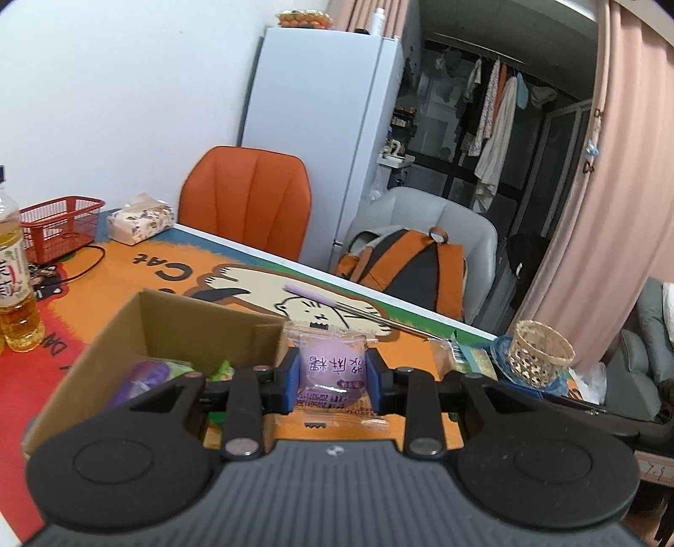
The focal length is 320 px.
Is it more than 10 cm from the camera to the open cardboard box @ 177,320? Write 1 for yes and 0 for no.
1
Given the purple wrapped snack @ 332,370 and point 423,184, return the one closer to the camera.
The purple wrapped snack @ 332,370.
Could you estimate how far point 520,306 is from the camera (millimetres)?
1529 mm.
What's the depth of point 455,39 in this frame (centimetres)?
202.7 cm.
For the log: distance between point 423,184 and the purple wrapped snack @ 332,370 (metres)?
3.237 m.
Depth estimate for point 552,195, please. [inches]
83.0 in.
